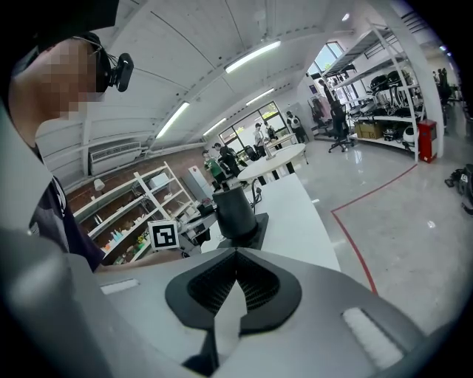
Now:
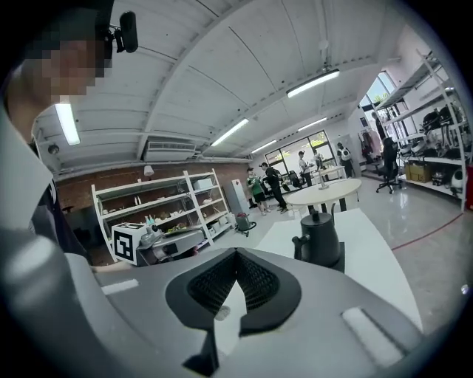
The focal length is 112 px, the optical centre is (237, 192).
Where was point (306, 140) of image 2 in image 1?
[257, 113]
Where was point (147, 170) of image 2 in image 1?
[97, 185]
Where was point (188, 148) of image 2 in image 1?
[133, 147]
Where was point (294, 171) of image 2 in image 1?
[250, 146]
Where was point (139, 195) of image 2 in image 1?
[98, 213]
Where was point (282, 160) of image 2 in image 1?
[237, 137]
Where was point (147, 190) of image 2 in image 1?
[104, 206]
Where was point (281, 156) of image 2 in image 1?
[235, 133]
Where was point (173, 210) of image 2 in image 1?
[136, 217]
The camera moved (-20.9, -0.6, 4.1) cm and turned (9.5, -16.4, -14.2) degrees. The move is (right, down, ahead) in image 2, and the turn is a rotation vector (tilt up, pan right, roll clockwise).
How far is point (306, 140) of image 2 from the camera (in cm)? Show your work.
Same point in image 1: (257, 113)
Lens distortion: too large to triangulate
Estimated depth ≈ 437.4 cm
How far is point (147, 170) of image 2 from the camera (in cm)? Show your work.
Same point in image 1: (97, 185)
Lens distortion: too large to triangulate
Estimated depth ≈ 194.2 cm
